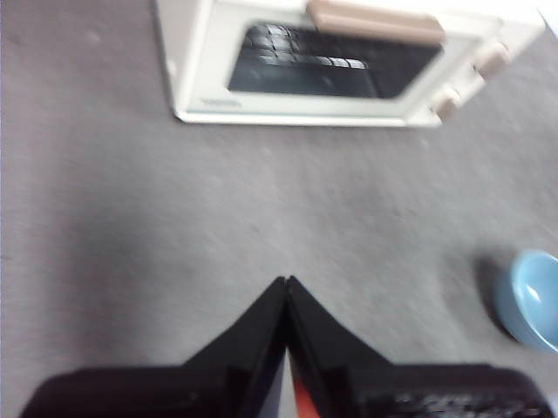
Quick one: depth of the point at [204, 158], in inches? 17.4 inches
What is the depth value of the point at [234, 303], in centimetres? 37.9 centimetres
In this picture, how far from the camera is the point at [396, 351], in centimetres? 41.7 centimetres
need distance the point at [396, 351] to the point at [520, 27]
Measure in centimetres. 36.3 centimetres
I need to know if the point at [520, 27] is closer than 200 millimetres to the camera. no
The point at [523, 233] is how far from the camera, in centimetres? 57.4 centimetres
